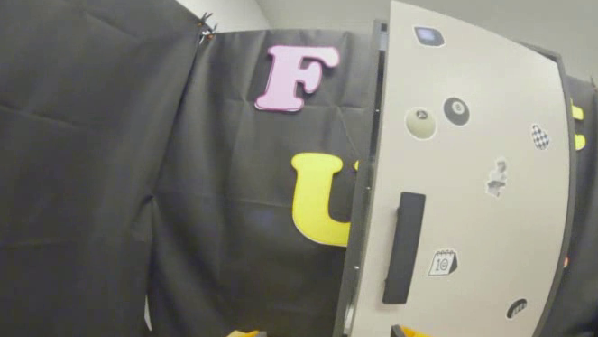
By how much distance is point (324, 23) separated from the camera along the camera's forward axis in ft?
8.544

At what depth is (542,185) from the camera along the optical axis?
371mm

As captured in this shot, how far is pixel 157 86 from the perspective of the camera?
3.242ft

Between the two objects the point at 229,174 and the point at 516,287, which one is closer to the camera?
the point at 516,287

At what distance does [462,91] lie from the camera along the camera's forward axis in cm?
41.5

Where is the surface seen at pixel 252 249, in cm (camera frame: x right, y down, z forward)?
(-16.0, 30.1, 91.0)

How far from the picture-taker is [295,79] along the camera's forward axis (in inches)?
41.14

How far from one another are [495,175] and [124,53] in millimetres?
1177

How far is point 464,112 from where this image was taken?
0.410 metres

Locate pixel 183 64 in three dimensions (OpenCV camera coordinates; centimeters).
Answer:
(-50.6, -51.1, 110.3)

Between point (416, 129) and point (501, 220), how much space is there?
22.3cm

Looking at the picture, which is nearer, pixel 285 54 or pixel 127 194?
pixel 127 194

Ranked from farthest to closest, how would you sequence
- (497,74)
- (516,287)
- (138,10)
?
1. (138,10)
2. (497,74)
3. (516,287)

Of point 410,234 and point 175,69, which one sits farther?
point 175,69

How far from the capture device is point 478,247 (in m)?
0.378

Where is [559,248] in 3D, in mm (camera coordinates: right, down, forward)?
(476, 156, 346)

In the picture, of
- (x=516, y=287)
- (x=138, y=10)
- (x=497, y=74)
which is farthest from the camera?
(x=138, y=10)

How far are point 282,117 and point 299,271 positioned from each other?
0.599 m

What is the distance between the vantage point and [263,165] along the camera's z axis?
976 millimetres

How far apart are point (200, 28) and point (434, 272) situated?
144.9 centimetres

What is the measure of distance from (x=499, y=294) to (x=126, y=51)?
132.6 centimetres

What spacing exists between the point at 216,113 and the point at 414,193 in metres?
0.876

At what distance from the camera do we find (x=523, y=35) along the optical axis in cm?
172.8
